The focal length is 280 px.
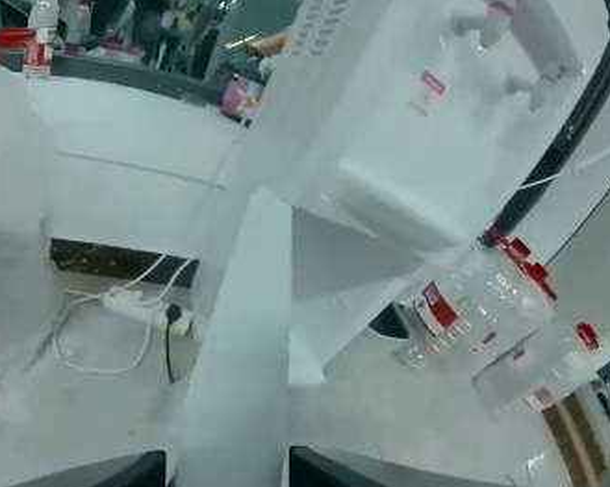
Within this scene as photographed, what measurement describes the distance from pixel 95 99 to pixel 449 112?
0.588 m

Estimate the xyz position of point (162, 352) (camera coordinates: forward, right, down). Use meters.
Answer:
(0.471, -0.277, 0.210)

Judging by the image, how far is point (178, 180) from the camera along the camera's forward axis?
1.686ft

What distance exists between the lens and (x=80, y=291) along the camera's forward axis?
0.473 metres

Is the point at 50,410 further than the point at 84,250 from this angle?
No

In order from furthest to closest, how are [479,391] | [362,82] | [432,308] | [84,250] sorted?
[479,391] → [432,308] → [84,250] → [362,82]

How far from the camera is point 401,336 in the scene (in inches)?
26.91

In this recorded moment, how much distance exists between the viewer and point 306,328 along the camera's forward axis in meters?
0.619

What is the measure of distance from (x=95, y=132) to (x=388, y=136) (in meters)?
0.457

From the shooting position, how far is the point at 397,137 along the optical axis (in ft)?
1.032

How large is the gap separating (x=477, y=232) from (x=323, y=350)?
382 mm

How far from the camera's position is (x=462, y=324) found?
2.758 ft

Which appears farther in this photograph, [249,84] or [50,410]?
[249,84]

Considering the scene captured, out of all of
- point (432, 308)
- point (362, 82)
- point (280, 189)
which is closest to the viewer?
point (362, 82)

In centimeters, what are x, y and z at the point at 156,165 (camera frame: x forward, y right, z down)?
(48.3, -26.5, -15.8)

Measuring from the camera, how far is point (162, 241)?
22.19 inches

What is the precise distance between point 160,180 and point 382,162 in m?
0.396

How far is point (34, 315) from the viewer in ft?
1.028

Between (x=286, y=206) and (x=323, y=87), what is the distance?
0.126 m

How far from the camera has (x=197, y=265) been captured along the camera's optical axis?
62.2cm

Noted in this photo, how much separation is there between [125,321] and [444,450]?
95.0cm

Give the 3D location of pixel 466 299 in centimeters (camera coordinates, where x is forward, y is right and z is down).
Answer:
(88.9, 52.5, 15.4)

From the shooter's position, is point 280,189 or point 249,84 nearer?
point 280,189
